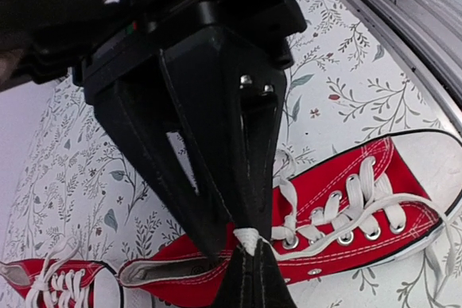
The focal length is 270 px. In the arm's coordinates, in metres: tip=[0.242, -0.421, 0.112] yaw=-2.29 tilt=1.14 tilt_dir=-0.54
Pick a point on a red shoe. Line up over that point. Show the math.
Red shoe: at (368, 207)
Where the gripper would land: (289, 266)
Offset right in the image ~ 0.048 m
Offset up in the image ~ 0.029 m
Image right, in the arm's axes = (cos(yaw), sin(yaw)) = (cos(-2.29), sin(-2.29)) = (-0.659, -0.752)
Image up, in the arm's axes = (-sin(yaw), cos(yaw)) = (0.752, -0.659)
Move = offset right * image right + offset up * image up = 0.048 * (-0.659, -0.752) + 0.029 * (0.752, -0.659) = (-0.010, -0.055) m
Goal = tip + move = (0.242, -0.421) + (-0.010, -0.055) = (0.232, -0.476) m
Distance to move = sqrt((-0.010)**2 + (-0.055)**2) = 0.056 m
Lined up before the move (within 0.02 m)? 0.056 >= 0.02, so no
